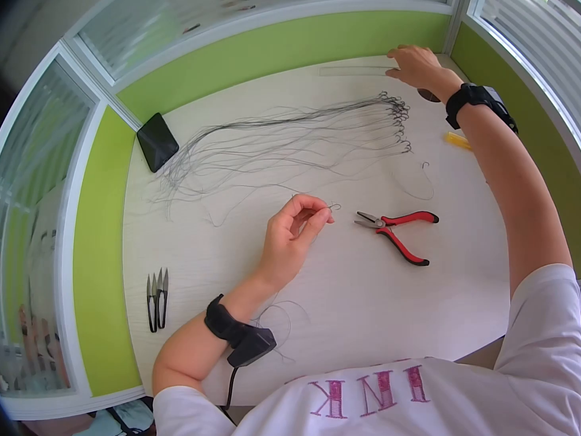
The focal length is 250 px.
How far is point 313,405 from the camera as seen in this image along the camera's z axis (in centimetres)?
19.6

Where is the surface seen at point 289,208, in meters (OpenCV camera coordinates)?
(-0.001, -0.011, 0.281)

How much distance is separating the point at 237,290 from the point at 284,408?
0.156 metres

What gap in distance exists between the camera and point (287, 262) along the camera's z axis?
0.276m

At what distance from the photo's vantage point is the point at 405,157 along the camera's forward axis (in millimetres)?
350

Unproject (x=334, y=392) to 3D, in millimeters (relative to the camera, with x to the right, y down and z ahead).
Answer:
(41, 191, 214)

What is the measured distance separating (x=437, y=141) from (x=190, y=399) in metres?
0.528

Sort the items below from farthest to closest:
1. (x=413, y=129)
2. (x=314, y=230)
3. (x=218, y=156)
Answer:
(x=218, y=156) → (x=413, y=129) → (x=314, y=230)

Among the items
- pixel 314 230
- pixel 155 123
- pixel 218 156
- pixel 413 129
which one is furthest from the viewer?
pixel 155 123

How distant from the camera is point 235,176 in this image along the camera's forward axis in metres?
0.398

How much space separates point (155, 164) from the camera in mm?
448

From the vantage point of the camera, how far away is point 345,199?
0.345 m

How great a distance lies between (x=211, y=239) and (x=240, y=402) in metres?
0.267

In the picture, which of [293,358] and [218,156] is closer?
[293,358]

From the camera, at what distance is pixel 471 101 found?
21.0 cm

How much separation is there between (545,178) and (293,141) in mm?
868

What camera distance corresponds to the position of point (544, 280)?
0.363 feet

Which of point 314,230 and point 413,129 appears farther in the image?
point 413,129

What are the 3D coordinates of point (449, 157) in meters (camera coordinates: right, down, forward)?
(0.261, -0.103, 0.335)

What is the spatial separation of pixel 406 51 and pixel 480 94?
0.145 metres

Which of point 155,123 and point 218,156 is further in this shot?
point 155,123

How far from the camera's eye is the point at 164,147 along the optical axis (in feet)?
1.501

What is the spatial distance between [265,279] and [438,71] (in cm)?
36.7
